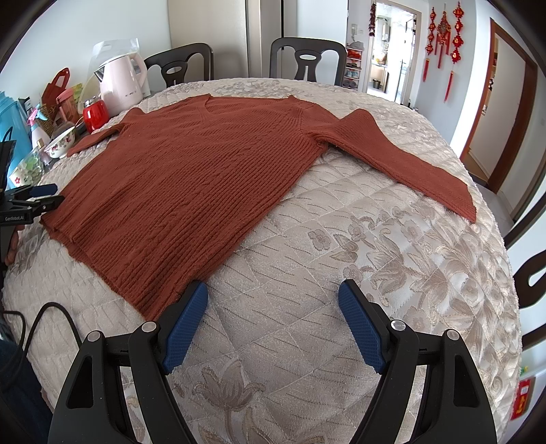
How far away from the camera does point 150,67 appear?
0.619 metres

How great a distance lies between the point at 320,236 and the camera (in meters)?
0.140

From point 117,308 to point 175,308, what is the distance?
62 millimetres

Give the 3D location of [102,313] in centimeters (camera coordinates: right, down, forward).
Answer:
(-11.2, 5.6, 9.7)

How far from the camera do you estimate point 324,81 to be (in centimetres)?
88.7

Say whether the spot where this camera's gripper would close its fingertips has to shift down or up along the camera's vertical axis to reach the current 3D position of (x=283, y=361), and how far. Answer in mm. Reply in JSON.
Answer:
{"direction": "down", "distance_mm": 30}

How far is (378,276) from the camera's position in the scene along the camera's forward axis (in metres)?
0.118

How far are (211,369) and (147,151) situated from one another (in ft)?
0.649

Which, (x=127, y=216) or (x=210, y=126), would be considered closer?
(x=127, y=216)

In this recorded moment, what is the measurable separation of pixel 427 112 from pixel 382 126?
2.635m

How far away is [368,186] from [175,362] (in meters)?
0.190

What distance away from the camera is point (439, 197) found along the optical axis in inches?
6.35

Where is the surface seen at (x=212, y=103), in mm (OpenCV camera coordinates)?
(-90, -189, 268)

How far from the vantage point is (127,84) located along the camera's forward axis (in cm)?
39.8

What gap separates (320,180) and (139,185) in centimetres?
15.6

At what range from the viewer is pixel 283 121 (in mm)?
207

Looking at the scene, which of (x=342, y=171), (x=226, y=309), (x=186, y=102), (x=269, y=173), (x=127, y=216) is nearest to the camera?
(x=226, y=309)

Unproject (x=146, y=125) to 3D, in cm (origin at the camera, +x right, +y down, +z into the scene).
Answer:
(-16.4, -13.6, 21.6)

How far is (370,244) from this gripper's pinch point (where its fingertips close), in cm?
7.3

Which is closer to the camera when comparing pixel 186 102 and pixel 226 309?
pixel 226 309

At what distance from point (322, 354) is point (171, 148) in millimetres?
206

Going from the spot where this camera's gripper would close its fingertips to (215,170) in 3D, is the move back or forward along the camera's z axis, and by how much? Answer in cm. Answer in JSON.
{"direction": "forward", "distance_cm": 2.5}

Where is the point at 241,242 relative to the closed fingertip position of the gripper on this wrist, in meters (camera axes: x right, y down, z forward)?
(-0.021, -0.028, 0.008)

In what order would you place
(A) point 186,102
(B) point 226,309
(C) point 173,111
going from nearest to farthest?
(B) point 226,309
(C) point 173,111
(A) point 186,102

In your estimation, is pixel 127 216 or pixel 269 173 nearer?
pixel 127 216

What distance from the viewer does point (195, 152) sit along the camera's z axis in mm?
169

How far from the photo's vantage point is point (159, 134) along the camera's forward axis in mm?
197
